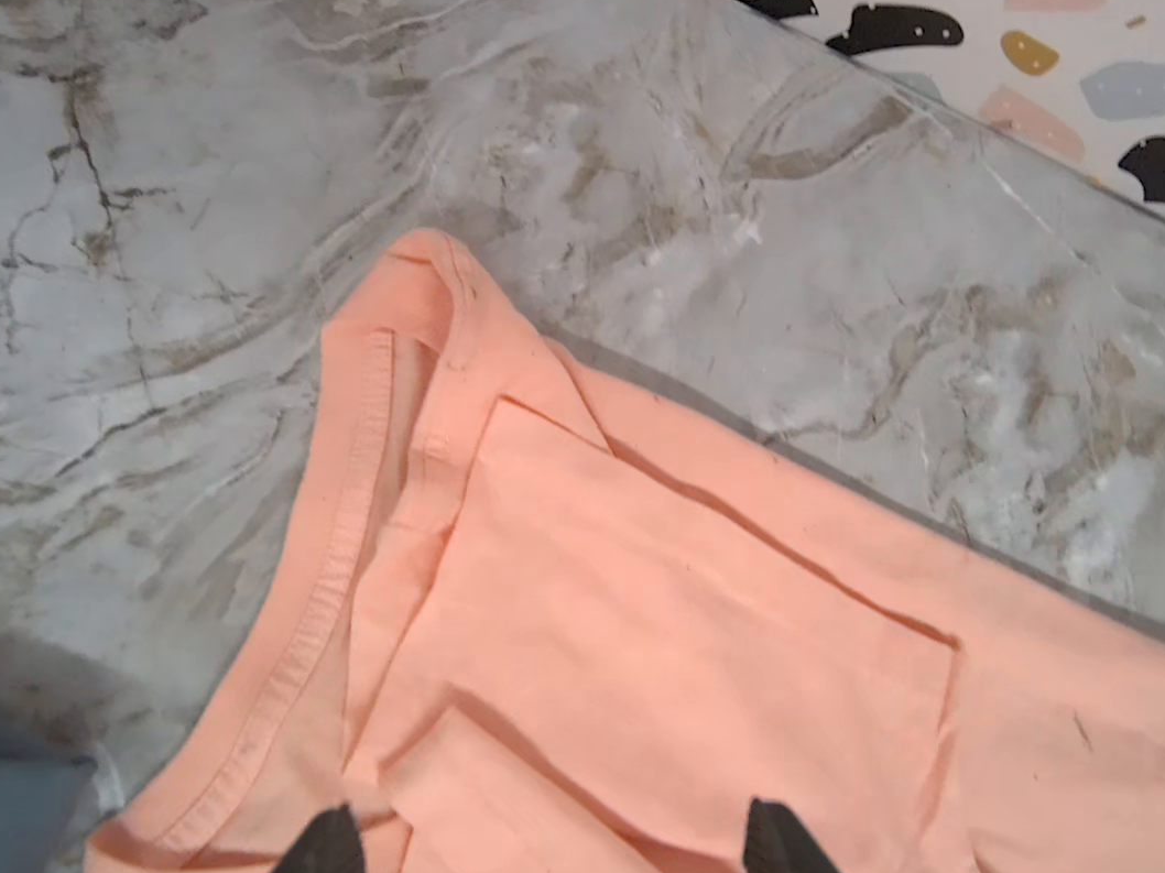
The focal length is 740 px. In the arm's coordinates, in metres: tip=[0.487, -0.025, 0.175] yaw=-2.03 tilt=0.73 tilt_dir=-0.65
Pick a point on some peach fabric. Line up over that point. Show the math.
Peach fabric: at (590, 626)
Going straight down, the gripper lands at: (473, 723)
Error right in the image ≈ 0.040 m
Error up in the image ≈ 0.028 m
Image right, in the arm's axes = (cos(yaw), sin(yaw)) = (cos(-2.03), sin(-2.03)) = (-0.443, -0.896)
Image up, in the arm's axes = (-sin(yaw), cos(yaw)) = (0.896, -0.443)
Move = error right × image right + error up × image up = 0.040 × (-0.443, -0.896) + 0.028 × (0.896, -0.443) = (0.007, -0.048) m
Target = tip + move = (0.487, -0.025) + (0.007, -0.048) = (0.494, -0.073) m
Length of the move = √(0.007² + (-0.048)²) = 0.049 m
Already lined up (within 0.02 m)? 0.049 ≥ 0.02, so no
